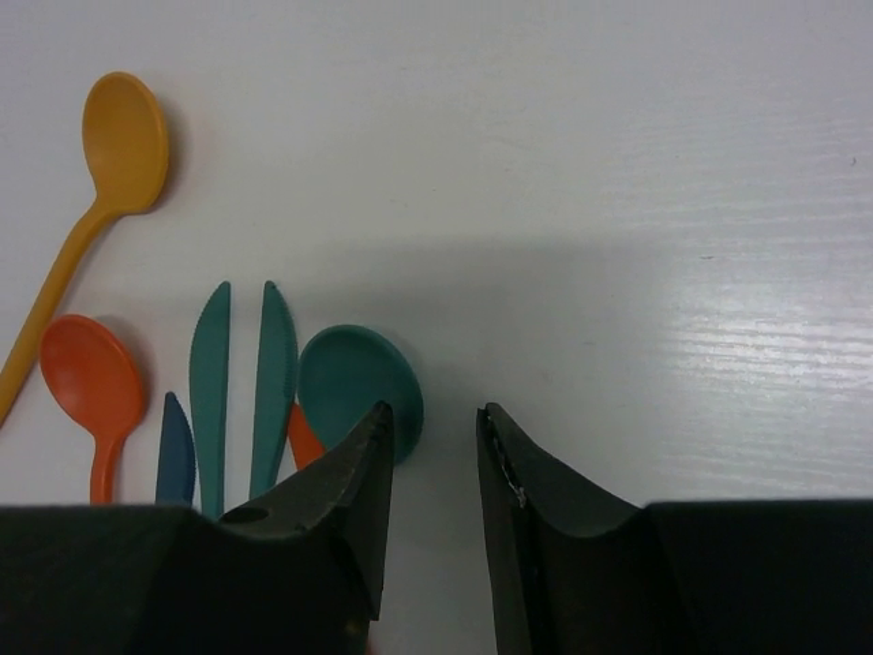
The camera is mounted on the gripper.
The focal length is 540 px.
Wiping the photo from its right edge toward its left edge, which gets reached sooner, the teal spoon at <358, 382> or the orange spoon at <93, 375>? The teal spoon
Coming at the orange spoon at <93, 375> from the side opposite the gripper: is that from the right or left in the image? Left
